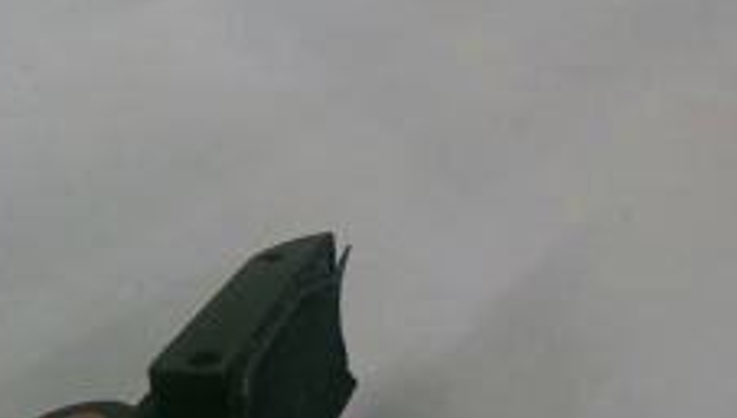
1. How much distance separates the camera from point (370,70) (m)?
about 0.18 metres
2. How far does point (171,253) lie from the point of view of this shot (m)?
about 0.14 metres
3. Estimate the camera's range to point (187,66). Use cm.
about 17 centimetres
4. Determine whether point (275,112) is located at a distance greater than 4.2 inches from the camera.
yes
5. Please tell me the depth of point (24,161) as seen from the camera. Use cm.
about 15 centimetres
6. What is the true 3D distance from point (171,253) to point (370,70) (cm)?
about 7 centimetres
